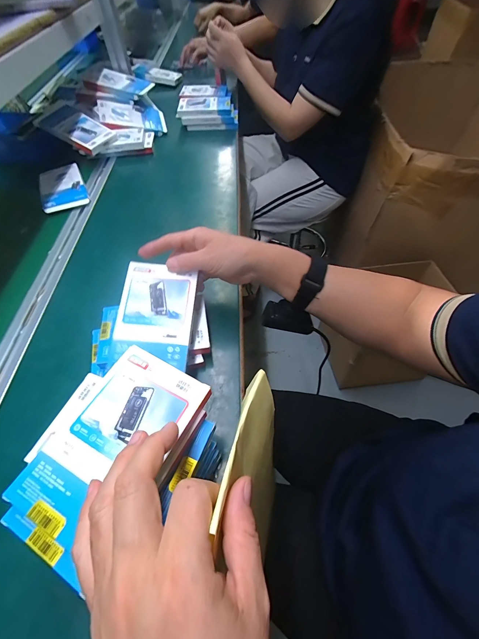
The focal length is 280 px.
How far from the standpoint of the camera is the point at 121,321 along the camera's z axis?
0.32 metres

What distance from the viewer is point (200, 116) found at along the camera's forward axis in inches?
28.73

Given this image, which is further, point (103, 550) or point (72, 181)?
point (72, 181)

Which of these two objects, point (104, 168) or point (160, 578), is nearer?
point (160, 578)

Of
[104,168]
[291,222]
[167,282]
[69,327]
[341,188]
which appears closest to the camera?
[167,282]

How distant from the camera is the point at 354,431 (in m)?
0.54

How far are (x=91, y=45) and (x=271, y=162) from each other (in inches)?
33.47

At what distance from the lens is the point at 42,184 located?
23.18 inches

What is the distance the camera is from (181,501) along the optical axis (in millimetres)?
136

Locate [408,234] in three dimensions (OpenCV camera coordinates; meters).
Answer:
(0.592, -0.293, 1.004)

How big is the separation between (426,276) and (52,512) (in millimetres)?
1170

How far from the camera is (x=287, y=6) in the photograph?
913mm

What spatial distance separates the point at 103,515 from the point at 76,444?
0.295 ft

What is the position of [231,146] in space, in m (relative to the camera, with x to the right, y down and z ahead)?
(-0.022, -0.432, 0.735)

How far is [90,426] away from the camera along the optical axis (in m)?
0.21

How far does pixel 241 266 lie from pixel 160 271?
0.338ft

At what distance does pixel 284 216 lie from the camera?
3.467 feet

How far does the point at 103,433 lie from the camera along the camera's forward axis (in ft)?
0.69

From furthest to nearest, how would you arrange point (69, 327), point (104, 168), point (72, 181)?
point (104, 168), point (72, 181), point (69, 327)

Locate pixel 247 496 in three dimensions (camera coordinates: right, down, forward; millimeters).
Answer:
(4, 105, 157)

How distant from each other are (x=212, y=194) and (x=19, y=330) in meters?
0.54

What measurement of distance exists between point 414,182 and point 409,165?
0.170 ft

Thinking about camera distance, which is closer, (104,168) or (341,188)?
(104,168)
